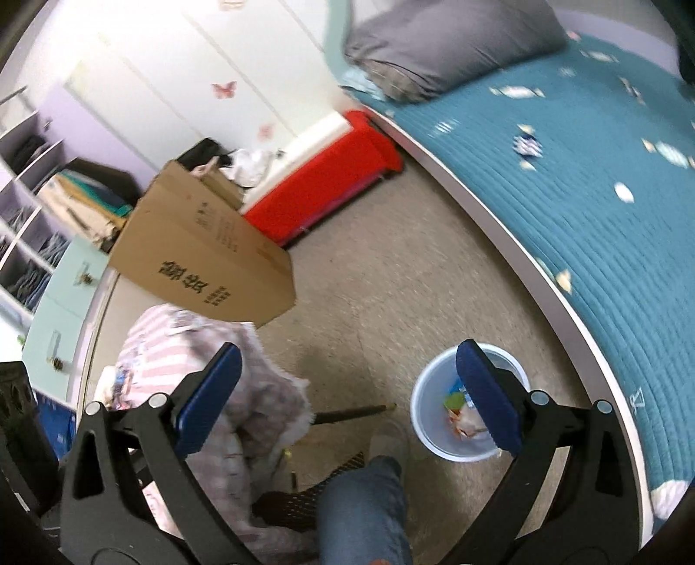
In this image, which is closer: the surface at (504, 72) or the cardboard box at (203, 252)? The surface at (504, 72).
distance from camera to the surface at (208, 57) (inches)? 35.0 in.
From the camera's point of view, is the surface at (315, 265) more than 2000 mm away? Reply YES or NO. NO.
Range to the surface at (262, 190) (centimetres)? 121.6 cm.
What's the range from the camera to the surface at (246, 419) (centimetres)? 27.6 cm.
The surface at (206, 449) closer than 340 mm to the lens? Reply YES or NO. YES.
